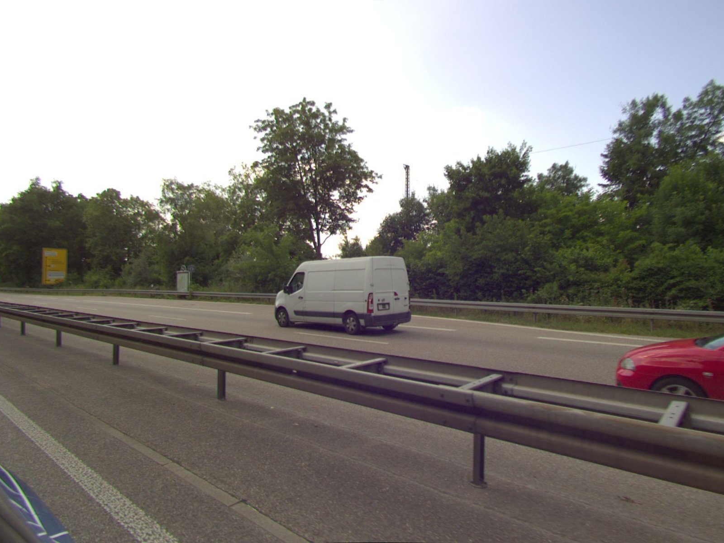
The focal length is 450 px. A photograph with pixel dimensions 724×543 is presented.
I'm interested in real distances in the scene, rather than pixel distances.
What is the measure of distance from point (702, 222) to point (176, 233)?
45349 millimetres

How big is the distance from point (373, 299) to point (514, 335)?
457cm

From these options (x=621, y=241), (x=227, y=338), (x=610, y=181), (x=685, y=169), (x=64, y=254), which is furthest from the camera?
(x=64, y=254)

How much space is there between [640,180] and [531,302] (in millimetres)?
26741

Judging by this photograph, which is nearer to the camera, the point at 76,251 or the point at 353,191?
the point at 353,191

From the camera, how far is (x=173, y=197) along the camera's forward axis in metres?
47.6

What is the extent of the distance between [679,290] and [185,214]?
143ft

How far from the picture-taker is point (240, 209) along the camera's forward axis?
203ft

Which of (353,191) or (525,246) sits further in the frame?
(353,191)

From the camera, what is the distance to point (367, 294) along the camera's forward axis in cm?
1378

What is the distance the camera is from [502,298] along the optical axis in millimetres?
20229

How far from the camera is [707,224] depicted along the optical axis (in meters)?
24.4

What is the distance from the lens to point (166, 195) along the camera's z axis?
1865 inches

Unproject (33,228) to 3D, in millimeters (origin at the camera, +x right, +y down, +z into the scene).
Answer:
(-49041, -6193, 69634)

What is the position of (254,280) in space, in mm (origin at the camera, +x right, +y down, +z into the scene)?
(-8397, 687, 35978)

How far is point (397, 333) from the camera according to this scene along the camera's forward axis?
13.0 m

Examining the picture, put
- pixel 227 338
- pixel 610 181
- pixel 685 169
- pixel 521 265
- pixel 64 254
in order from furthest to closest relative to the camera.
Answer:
pixel 64 254 → pixel 610 181 → pixel 685 169 → pixel 521 265 → pixel 227 338

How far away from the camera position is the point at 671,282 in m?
14.8

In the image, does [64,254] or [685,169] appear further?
[64,254]

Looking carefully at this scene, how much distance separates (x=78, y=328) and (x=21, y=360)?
4.19ft

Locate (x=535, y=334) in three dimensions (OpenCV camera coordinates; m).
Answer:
(5.54, 1.95, 14.19)

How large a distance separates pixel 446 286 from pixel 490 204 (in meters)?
20.3

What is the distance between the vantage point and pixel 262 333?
51.8 feet
